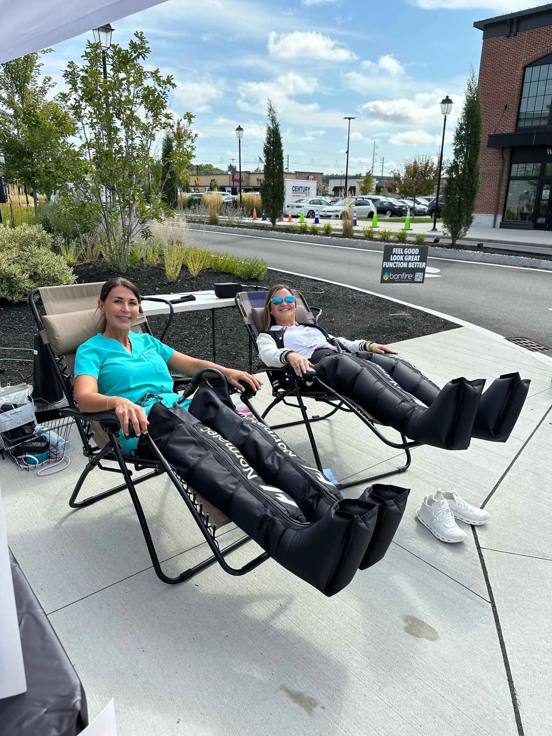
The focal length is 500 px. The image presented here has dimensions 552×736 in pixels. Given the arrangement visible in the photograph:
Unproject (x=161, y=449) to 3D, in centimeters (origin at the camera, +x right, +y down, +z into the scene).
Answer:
(-52, 37, 225)

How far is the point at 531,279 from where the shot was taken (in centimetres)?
1088

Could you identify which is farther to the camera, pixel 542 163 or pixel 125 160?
pixel 542 163

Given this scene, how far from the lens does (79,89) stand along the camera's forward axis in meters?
7.46

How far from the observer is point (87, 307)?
3.25m

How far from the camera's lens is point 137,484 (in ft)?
9.91

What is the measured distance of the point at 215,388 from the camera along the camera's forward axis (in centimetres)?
268

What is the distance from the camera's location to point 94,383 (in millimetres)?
2480

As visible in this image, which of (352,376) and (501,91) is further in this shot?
(501,91)

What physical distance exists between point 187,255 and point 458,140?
10302 mm

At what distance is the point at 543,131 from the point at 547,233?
409 centimetres

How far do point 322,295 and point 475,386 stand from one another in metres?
6.28

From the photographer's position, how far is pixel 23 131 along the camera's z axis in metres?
11.4

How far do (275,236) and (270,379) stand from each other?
16451 mm

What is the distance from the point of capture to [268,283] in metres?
8.94

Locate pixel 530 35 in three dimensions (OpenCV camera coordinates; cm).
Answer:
(1087, -1421, 2128)

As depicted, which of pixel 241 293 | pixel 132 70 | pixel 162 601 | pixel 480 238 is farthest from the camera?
pixel 480 238

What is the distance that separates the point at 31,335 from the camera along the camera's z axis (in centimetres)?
535

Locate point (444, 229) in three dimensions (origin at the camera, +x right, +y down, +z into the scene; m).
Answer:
(6.36, -5.25, 18.80)

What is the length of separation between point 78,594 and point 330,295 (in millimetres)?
6908

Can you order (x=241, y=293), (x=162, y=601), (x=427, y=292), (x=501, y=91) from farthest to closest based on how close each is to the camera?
(x=501, y=91), (x=427, y=292), (x=241, y=293), (x=162, y=601)

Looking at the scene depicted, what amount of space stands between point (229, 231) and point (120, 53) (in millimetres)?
13682

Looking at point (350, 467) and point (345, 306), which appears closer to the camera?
point (350, 467)
